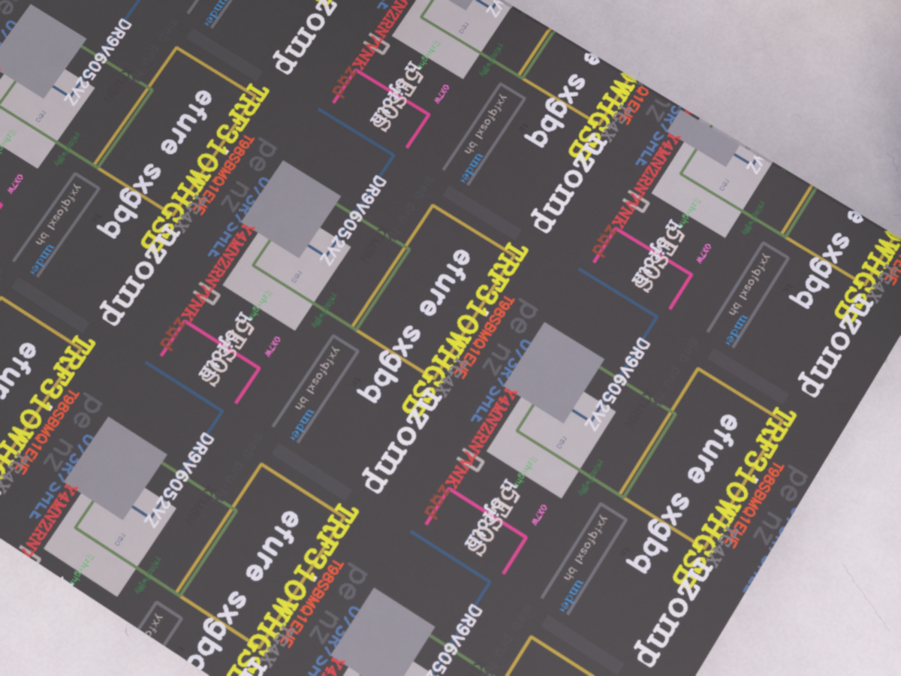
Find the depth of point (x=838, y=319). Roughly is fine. 42 centimetres
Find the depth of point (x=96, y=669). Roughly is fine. 43 centimetres
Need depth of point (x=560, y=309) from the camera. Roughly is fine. 42 centimetres
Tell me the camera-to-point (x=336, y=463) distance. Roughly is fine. 41 centimetres
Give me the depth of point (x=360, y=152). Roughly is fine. 42 centimetres
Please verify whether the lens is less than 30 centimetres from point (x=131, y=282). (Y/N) N
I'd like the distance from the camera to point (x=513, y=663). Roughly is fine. 40 centimetres
